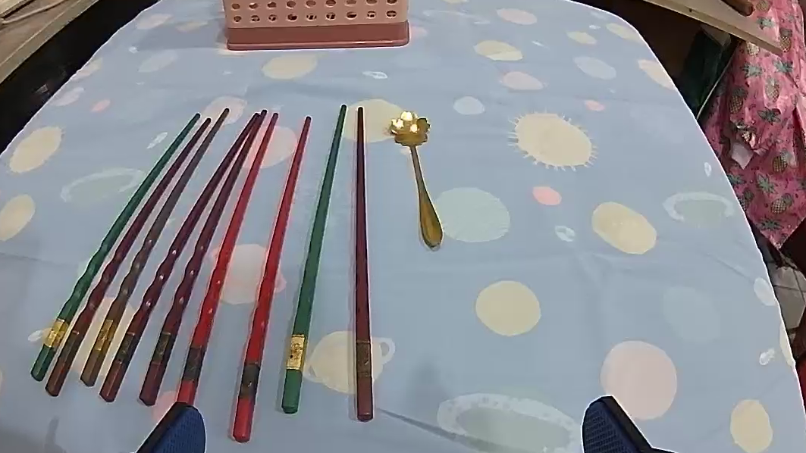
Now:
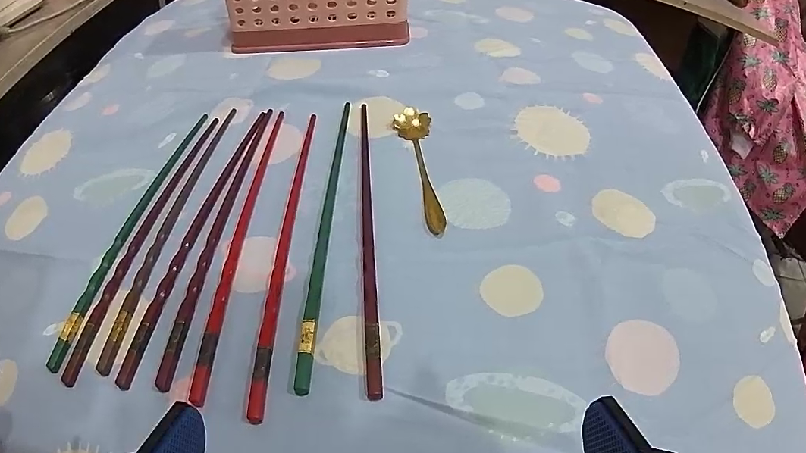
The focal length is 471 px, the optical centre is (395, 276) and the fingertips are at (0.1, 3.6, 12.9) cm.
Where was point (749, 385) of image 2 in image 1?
[747, 409]
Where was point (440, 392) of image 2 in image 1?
[433, 413]
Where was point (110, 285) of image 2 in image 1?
[95, 292]
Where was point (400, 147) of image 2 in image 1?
[397, 153]
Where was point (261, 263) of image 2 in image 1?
[251, 273]
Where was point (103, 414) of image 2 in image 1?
[88, 426]
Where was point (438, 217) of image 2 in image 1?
[435, 228]
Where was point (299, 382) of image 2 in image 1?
[287, 400]
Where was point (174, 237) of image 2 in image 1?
[161, 243]
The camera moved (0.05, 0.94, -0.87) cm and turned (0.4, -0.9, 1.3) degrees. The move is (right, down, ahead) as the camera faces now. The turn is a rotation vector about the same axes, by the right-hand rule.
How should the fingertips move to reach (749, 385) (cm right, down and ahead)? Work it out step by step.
In image 1: (747, 409)
Lens distortion: too large to triangulate
Estimated depth ≈ 21.4 cm
Right of the camera ≈ 20.9 cm
Down from the camera ≈ 6.4 cm
Offset = (right, down, depth) - fingertips = (20.9, 6.4, 21.4) - (0.1, 3.6, 12.9) = (20.8, 2.8, 8.5) cm
If I closed now, would that point be between the fingertips? no
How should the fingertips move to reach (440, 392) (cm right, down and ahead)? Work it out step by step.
In image 1: (433, 413)
Lens distortion: too large to triangulate
Estimated depth ≈ 22.3 cm
Right of the camera = (x - centre x) × depth / focal length = (440 - 395) × 22.3 / 471 = 2.1 cm
Down from the camera = (y - centre y) × depth / focal length = (392 - 276) × 22.3 / 471 = 5.5 cm
Offset = (right, down, depth) - fingertips = (2.1, 5.5, 22.3) - (0.1, 3.6, 12.9) = (2.0, 1.9, 9.4) cm
If I closed now, would that point be between the fingertips? no
